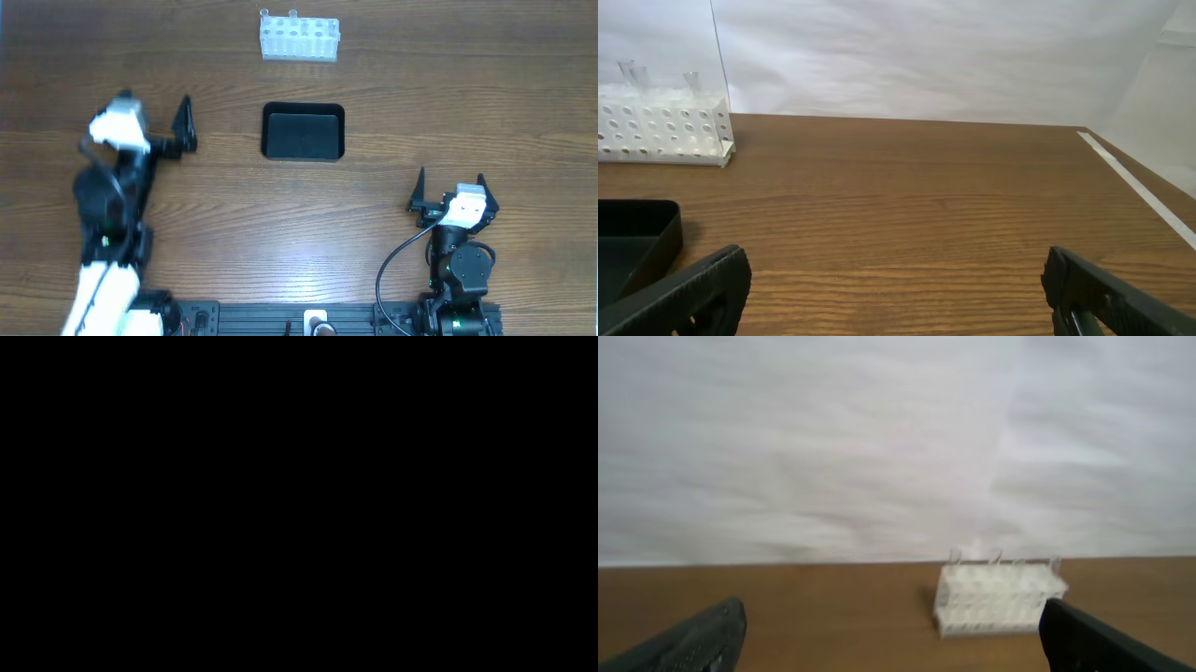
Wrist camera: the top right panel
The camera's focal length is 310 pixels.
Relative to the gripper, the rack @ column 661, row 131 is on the left.
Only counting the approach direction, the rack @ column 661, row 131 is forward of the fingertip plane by 30.2cm.
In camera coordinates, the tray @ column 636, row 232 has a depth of 31.1cm.
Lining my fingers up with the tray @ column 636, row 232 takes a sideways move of 26.9cm to the left.
